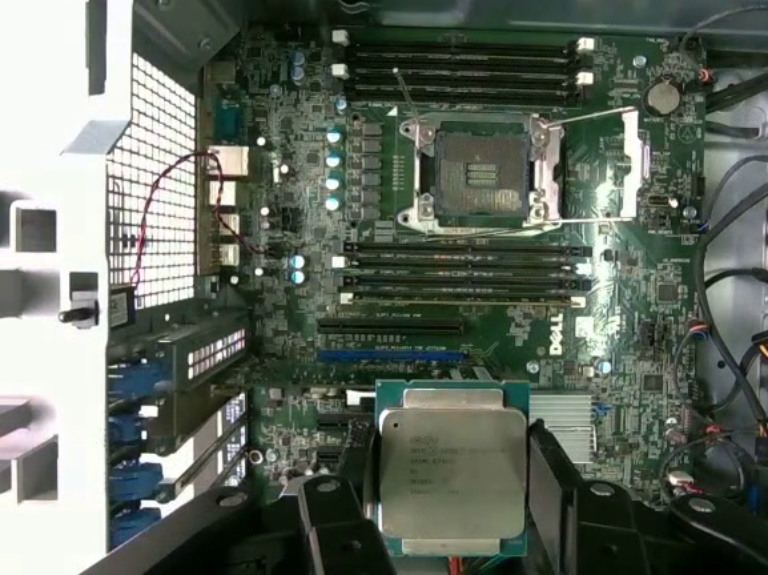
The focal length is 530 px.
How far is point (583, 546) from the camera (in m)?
0.087
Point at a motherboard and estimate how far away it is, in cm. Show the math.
Location: (466, 205)
Edge pixels: (220, 261), (688, 266)
Apparent span = √((688 - 220)² + (266 - 261)²) = 468 px
Physical span ≈ 29.3 cm
Depth = focal length · physical span / apparent span = 530 · 29.3 / 468 = 33.2 cm
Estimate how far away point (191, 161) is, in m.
0.286
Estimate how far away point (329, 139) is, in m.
0.323
